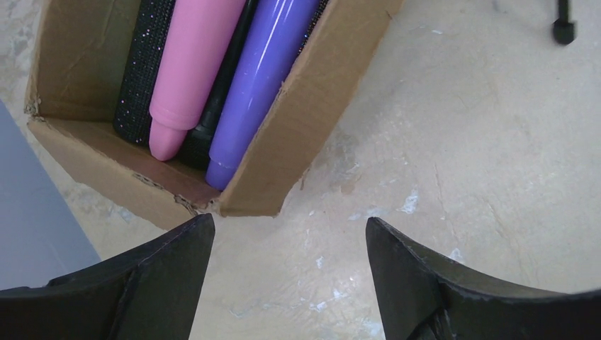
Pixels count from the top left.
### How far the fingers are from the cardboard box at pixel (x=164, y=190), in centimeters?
8.1

